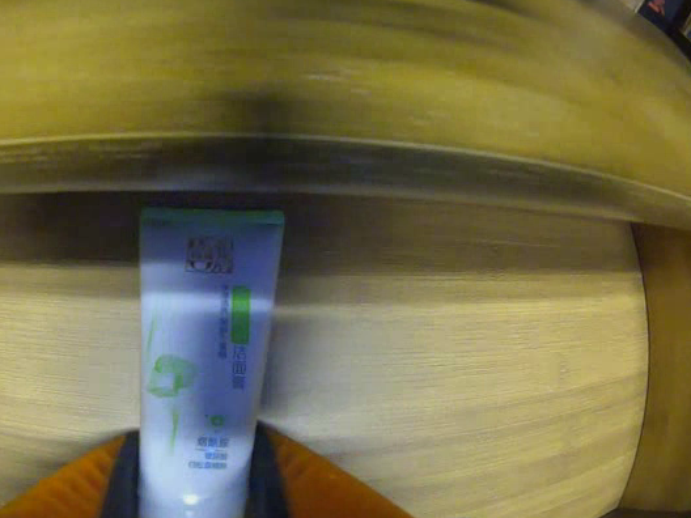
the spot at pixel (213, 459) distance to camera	11.4 centimetres
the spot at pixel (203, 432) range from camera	11.3 centimetres
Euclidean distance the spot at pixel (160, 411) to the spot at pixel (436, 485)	13.7 centimetres
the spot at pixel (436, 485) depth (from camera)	17.2 centimetres
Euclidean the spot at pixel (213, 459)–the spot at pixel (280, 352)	5.1 centimetres
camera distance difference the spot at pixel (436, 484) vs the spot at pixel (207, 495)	5.9 centimetres
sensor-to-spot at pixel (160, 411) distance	11.0 centimetres
